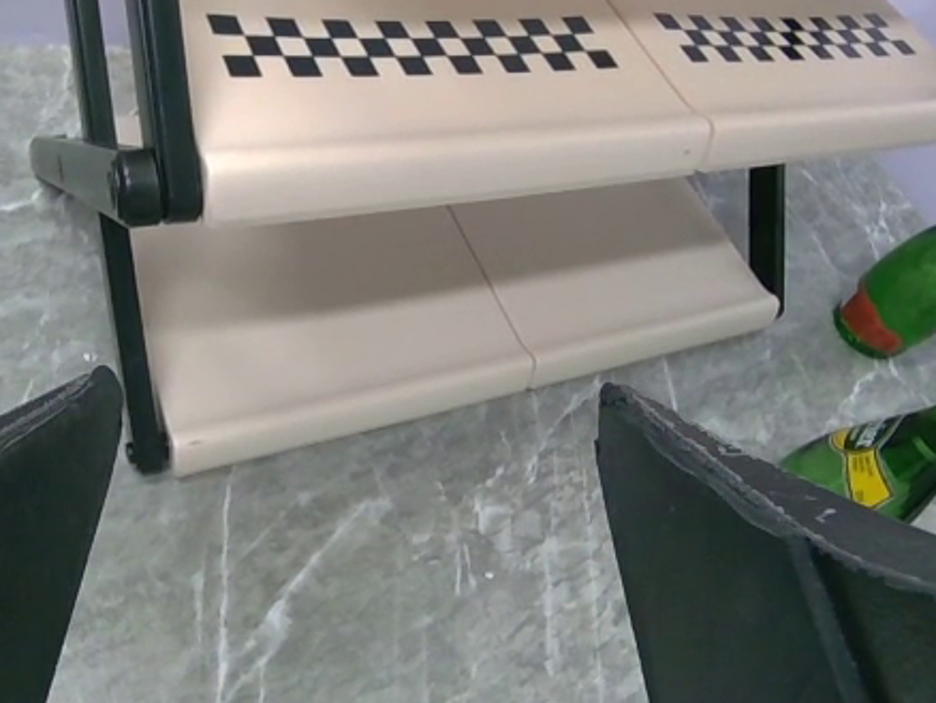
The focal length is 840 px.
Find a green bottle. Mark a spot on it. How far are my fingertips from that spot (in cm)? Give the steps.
Where the fingertips would meet: at (355, 400), depth ≈ 14.9 cm
Green bottle: at (892, 464), depth ≈ 42.6 cm
Ahead = object depth − fingertip depth = 42.6 − 14.9 = 27.7 cm
Right of the fingertips ≈ 26.5 cm
Down from the fingertips ≈ 6.7 cm
Total distance = √(ahead² + right² + down²) = √(27.7² + 26.5² + 6.7²) = 38.9 cm
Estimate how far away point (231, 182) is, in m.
0.28
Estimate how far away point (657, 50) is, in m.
0.40
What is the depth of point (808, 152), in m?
0.41
